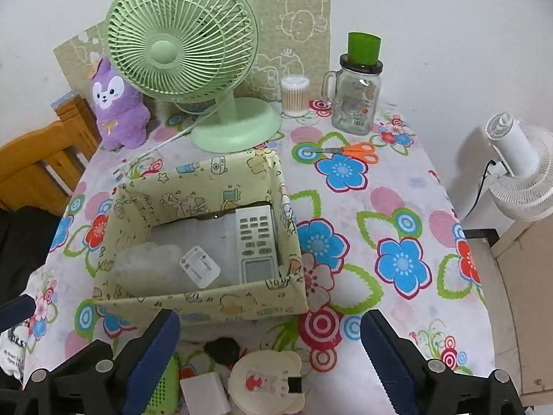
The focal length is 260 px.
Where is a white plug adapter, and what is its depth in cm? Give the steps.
Pixel: (200, 267)
Edge pixels: (188, 276), (210, 257)
Apparent span = √((210 − 188)² + (276 − 257)²) = 29 px
Physical span ≈ 2.9 cm
Distance from the camera = focal length × physical span ÷ apparent span = 260 × 2.9 ÷ 29 = 26.0 cm
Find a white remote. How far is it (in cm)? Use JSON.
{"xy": [257, 242], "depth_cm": 29.0}
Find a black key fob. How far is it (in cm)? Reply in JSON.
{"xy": [224, 348], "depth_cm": 25.7}
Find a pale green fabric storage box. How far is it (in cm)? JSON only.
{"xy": [205, 296], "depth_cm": 19.1}
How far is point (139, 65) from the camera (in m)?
0.24
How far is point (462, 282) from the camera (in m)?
0.27
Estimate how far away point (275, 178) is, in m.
0.26
